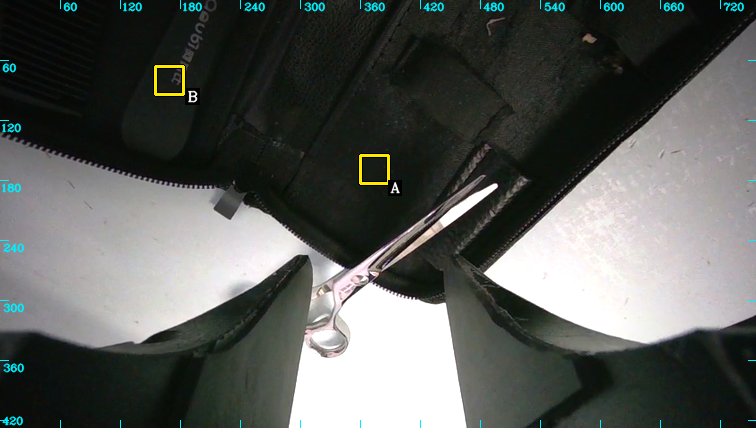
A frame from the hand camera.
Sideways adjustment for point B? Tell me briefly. Maybe 0.068 m left.
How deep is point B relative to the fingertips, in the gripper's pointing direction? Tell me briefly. Roughly 0.033 m.
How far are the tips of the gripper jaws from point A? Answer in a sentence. That's about 0.036 m.
